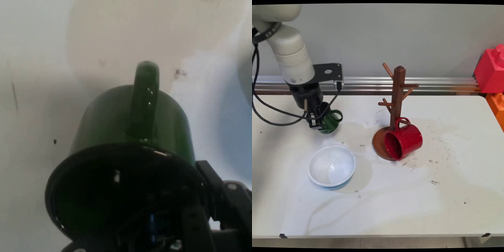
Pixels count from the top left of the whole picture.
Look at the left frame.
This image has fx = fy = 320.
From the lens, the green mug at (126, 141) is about 137 millimeters away.
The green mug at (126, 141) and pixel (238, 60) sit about 183 millimeters from each other.
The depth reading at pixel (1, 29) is 291 millimeters.
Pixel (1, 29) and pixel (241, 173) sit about 258 millimeters from each other.
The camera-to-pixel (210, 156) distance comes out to 301 millimeters.
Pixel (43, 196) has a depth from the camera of 330 millimeters.
